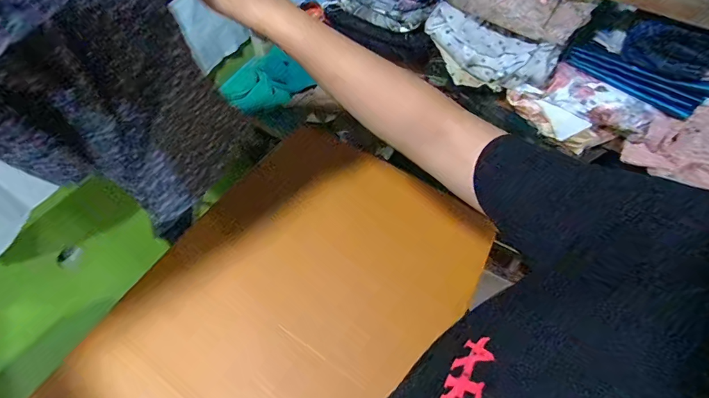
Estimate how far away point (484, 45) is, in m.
0.627
